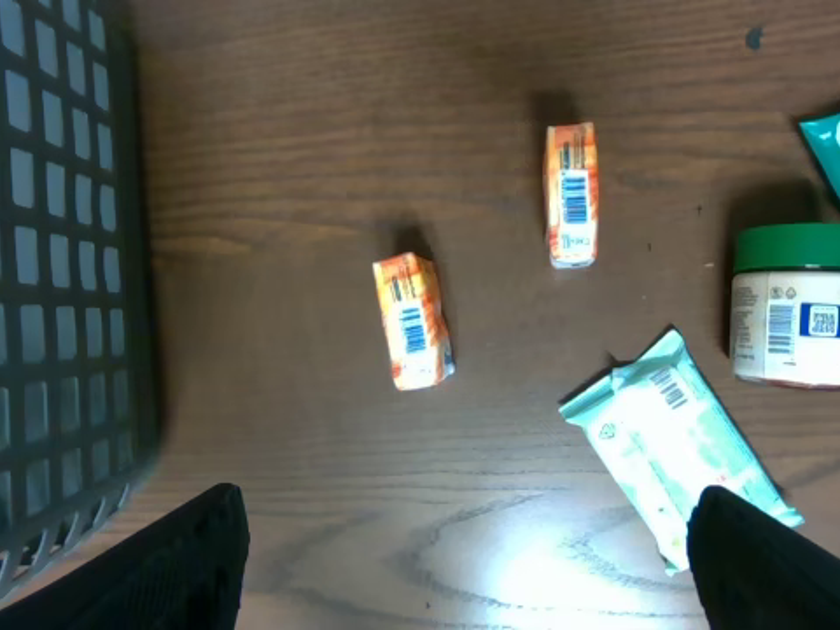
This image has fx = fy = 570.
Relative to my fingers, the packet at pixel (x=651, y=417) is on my right.
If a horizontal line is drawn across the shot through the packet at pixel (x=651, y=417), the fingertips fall below it.
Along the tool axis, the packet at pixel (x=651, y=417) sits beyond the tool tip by 20.4 cm.
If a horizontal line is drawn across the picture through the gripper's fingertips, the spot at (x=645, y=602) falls below it.
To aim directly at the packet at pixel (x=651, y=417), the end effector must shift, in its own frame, down.
